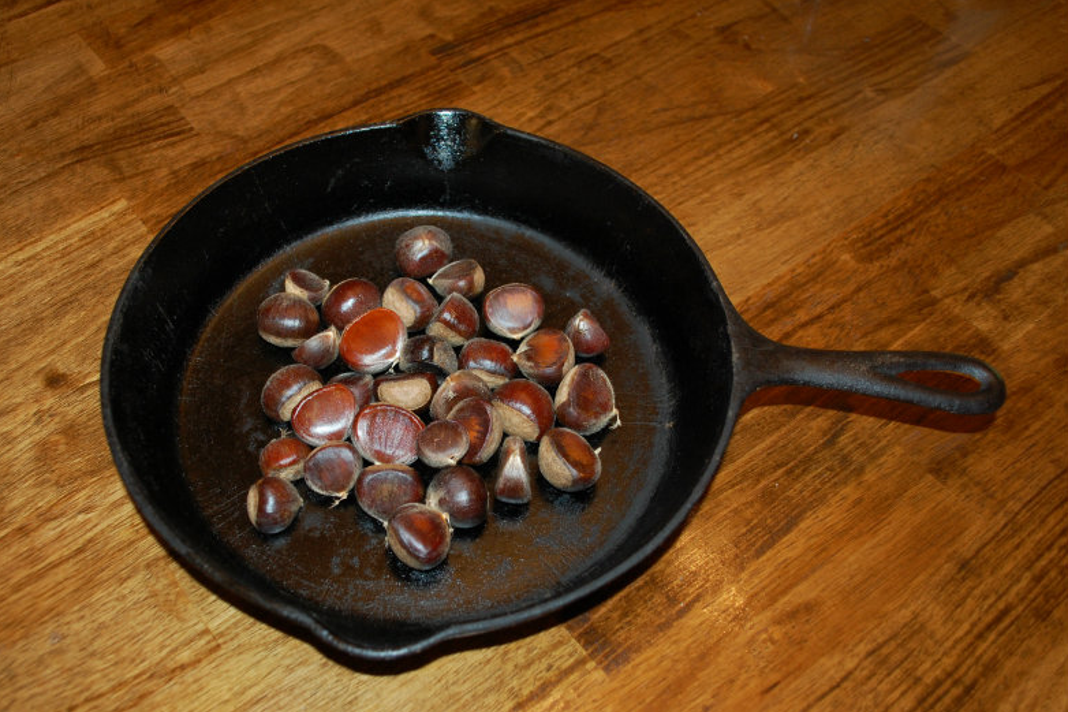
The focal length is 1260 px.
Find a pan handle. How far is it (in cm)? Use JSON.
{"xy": [874, 375], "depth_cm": 52.8}
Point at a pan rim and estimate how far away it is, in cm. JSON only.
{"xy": [444, 633], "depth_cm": 49.2}
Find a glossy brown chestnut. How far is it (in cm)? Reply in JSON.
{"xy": [387, 433], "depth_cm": 56.8}
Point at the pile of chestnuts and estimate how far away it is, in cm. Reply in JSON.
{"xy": [425, 398], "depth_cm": 58.9}
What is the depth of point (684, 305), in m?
0.609
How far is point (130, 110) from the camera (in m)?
0.742
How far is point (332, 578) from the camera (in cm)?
55.2
